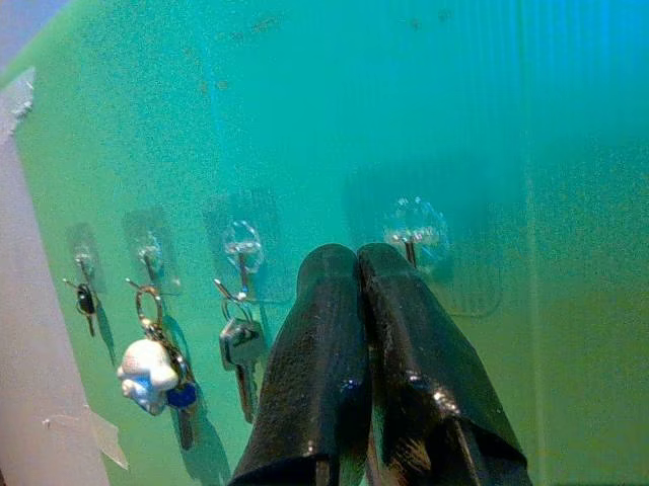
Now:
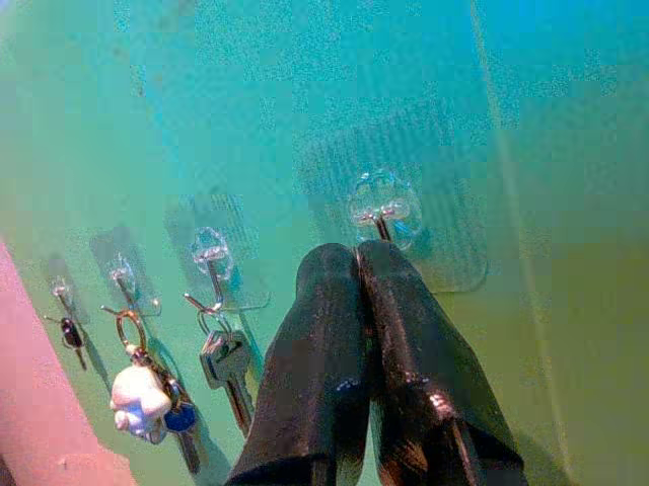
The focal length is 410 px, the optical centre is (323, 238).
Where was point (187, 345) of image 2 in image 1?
[203, 327]
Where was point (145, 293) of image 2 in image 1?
[169, 272]
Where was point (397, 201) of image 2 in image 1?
[428, 229]
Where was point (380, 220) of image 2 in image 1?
[410, 242]
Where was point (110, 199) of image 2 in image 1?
[151, 182]
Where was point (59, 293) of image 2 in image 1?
[80, 259]
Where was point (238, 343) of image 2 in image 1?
[254, 333]
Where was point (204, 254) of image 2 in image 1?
[236, 246]
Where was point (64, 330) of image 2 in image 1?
[79, 296]
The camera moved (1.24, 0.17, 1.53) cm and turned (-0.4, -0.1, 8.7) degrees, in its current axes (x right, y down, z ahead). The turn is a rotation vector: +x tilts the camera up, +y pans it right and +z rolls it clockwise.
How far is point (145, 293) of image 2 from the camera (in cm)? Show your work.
In image 1: (169, 272)
Lens distortion: small
With the camera's turn undone = (169, 272) rotated by (0.4, 0.1, -8.7) degrees = (177, 292)
Parallax in x = 177 - 145 = 32 px
Pixels from centre = 177 - 323 = -146 px
Depth = (focal length · move right - pixels from centre · move ahead) / parallax = (410 · 1.24 - (-146) · 1.53) / 32 = (508.4 - (-223.38)) / 32 = 731.78 / 32 = 22.9 cm
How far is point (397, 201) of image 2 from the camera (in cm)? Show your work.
In image 1: (428, 229)
Lens distortion: small
With the camera's turn undone = (428, 229) rotated by (0.4, 0.1, -8.7) degrees = (426, 210)
Parallax in x = 426 - 397 = 29 px
Pixels from centre = 426 - 323 = 103 px
Depth = (focal length · move right - pixels from centre · move ahead) / parallax = (410 · 1.24 - 103 · 1.53) / 29 = (508.4 - 157.59) / 29 = 350.81 / 29 = 12.1 cm
